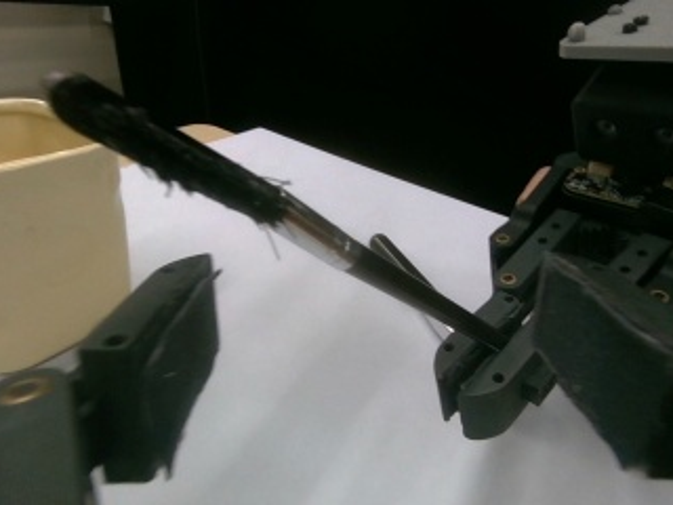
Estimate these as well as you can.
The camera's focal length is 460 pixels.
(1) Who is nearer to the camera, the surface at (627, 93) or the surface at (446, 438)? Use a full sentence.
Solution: For the surface at (627, 93) versus the surface at (446, 438), closer to the camera is the surface at (627, 93).
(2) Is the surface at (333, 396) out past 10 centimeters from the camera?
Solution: yes
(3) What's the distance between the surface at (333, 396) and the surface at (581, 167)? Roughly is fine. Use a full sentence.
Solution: The surface at (581, 167) lies at a distance from the surface at (333, 396) of about 16 centimeters.
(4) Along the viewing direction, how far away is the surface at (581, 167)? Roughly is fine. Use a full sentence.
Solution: The camera depth at the surface at (581, 167) is 18 centimeters.
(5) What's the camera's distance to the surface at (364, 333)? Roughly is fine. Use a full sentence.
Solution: The estimated depth of the surface at (364, 333) from the camera is 29 centimeters.
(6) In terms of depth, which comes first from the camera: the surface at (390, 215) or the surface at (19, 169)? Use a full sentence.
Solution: Between the surface at (390, 215) and the surface at (19, 169), the one more in the foreground is the surface at (19, 169).
